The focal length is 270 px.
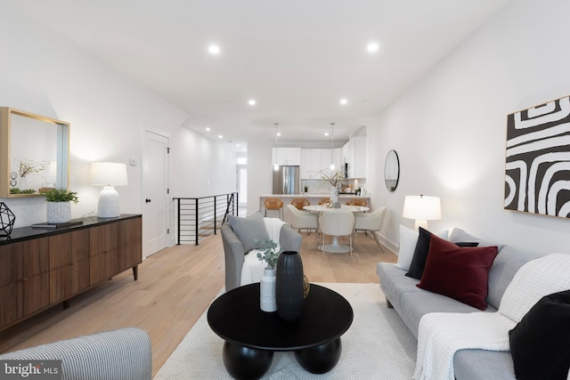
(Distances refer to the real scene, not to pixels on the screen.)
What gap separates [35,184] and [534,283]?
13.0ft

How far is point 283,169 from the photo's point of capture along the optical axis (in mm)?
8852

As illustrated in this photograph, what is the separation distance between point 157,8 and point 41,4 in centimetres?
97

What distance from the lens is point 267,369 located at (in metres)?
1.69

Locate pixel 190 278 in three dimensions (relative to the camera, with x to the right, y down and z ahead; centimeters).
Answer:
(-124, 115, 357)

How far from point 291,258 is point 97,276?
233cm

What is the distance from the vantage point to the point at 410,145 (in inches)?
165

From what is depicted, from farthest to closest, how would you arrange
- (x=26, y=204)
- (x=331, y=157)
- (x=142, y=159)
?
(x=331, y=157), (x=142, y=159), (x=26, y=204)

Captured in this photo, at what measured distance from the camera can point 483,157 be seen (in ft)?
8.36

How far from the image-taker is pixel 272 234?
11.5ft

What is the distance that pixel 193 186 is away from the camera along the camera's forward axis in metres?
7.74

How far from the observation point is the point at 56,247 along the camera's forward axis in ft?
7.66

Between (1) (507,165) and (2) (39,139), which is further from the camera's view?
(2) (39,139)

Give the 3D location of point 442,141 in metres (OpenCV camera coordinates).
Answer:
(1.87, -0.58, 3.25)

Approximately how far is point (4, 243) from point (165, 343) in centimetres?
135

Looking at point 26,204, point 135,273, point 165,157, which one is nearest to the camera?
point 26,204

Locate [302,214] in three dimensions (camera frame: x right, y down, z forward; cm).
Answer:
(34, 48, 529)

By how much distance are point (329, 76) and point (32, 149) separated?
11.2 ft

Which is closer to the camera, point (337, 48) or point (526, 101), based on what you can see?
point (526, 101)

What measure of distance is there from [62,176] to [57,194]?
371 mm

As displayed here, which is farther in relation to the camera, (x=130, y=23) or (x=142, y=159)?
(x=142, y=159)

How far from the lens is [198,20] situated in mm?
2512

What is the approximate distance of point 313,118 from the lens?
6.11 m
